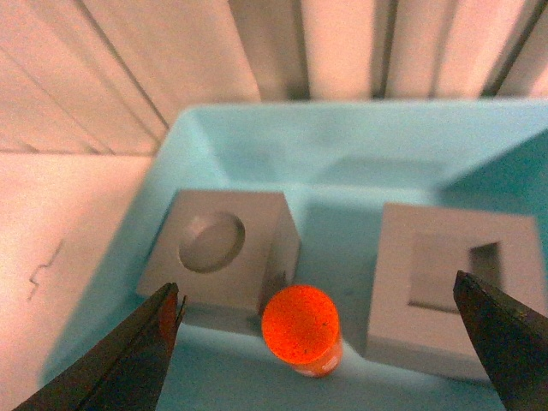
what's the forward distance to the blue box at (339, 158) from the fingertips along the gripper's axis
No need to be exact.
The blue box at (339, 158) is 0.22 m ahead.

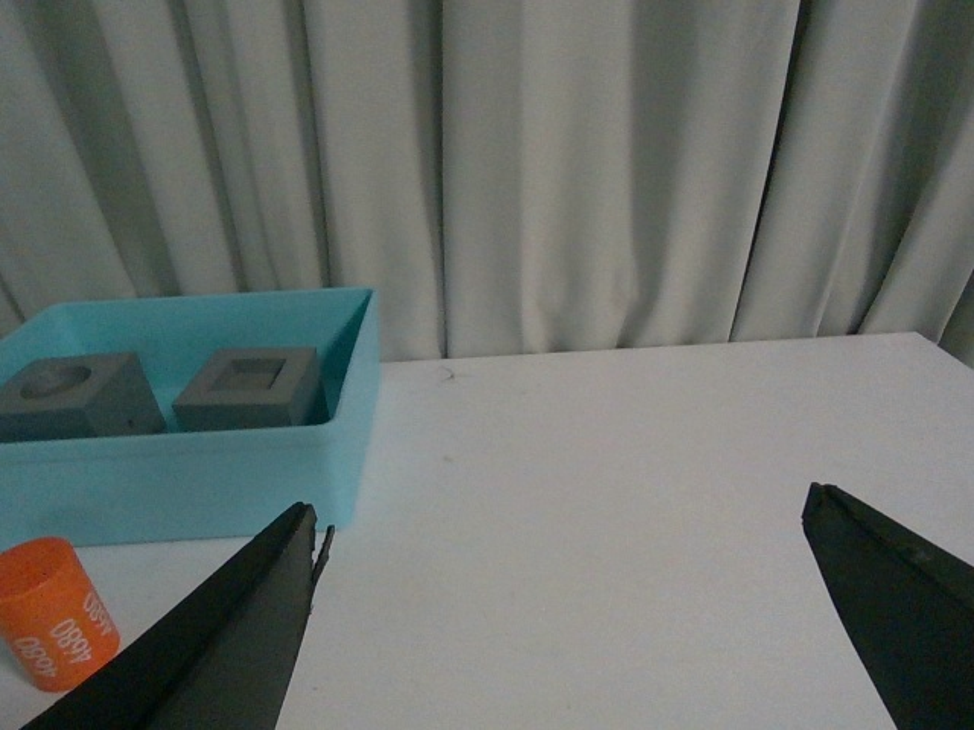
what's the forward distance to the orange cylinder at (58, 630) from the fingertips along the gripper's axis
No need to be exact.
The orange cylinder at (58, 630) is 0.14 m ahead.

